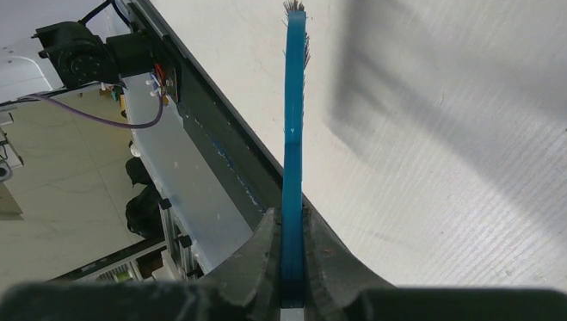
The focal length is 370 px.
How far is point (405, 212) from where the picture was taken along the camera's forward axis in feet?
0.81

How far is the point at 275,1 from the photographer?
0.951ft

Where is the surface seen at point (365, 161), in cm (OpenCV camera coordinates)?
(5.8, 0.0, 26.4)

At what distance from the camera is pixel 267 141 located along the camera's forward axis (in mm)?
382

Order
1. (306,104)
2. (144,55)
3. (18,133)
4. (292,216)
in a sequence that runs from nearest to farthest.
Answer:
(292,216), (306,104), (144,55), (18,133)

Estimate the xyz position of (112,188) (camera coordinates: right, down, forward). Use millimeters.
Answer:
(-1370, 217, 2983)

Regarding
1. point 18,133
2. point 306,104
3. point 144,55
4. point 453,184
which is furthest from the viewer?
point 18,133

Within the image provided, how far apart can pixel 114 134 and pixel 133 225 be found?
991 millimetres

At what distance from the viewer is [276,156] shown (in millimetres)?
376

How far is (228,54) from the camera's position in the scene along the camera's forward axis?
0.39m

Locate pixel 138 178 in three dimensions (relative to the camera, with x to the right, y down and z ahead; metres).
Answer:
(-1.121, 0.136, 2.887)

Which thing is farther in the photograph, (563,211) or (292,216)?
(563,211)

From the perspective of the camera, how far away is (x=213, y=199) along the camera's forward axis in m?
0.61

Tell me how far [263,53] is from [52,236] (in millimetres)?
2925

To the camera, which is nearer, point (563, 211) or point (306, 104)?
point (563, 211)

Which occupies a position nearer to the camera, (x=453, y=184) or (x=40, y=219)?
(x=453, y=184)

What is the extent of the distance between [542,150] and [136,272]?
2964 millimetres

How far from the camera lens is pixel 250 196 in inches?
18.51

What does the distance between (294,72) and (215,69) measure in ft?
1.01

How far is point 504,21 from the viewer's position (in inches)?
6.19

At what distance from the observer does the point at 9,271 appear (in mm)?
2472

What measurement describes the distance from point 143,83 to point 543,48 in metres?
0.72

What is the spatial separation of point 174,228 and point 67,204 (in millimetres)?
2248
